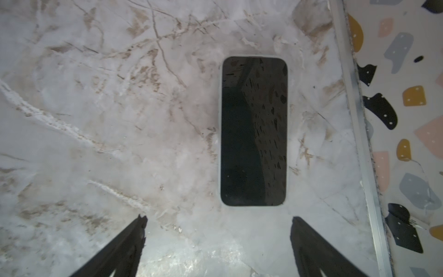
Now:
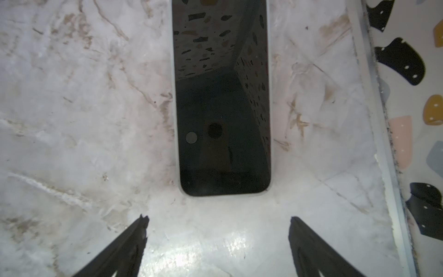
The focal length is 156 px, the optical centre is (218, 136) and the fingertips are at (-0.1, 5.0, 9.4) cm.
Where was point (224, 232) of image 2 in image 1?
[248, 234]
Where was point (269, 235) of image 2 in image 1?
[281, 238]
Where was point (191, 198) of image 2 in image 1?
[225, 206]
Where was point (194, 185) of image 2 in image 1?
[230, 197]
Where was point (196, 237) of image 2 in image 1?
[227, 237]
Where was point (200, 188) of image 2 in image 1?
[234, 200]
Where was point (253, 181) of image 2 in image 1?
[273, 197]
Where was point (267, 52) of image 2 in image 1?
[286, 105]
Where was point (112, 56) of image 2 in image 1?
[174, 98]
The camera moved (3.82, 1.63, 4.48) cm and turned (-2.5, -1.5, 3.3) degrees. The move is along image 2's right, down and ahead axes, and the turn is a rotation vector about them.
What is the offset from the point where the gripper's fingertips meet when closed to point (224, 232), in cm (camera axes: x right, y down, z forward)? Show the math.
Same point in image 1: (248, 234)
Lens distortion: small
Corrected for the turn = (248, 234) rotated by (2.5, 1.5, -3.3) degrees = (257, 223)
Shift in x = 257 - 224 = 33 px
Pixels from centre = 257 - 218 = 39 px
Depth = (focal length * move right - pixels from centre * move ahead) / shift = (156 * 3.82 - 39 * 4.48) / 33 = (595.92 - 174.72) / 33 = 421.2 / 33 = 12.8 cm
Right of the camera: about 0.5 cm
Down from the camera: about 7.3 cm
Offset = (right, down, depth) - fingertips = (0.5, 7.3, 12.8) - (-0.1, 5.0, 9.4) = (0.6, 2.3, 3.4) cm
Between the fingers? no
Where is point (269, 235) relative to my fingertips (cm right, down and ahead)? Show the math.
Same point in image 1: (281, 238)
Lens distortion: small
Corrected for the turn = (281, 238) rotated by (2.5, 1.5, -3.3) degrees = (290, 226)
Shift in x = 290 - 269 = 21 px
Pixels from centre = 290 - 218 = 72 px
Depth = (focal length * move right - pixels from centre * move ahead) / shift = (156 * 3.82 - 72 * 4.48) / 21 = (595.92 - 322.56) / 21 = 273.36 / 21 = 13.0 cm
Right of the camera: about 4.3 cm
Down from the camera: about 7.7 cm
Offset = (right, down, depth) - fingertips = (4.3, 7.7, 13.0) - (-0.1, 5.0, 9.4) = (4.4, 2.7, 3.6) cm
Between the fingers? no
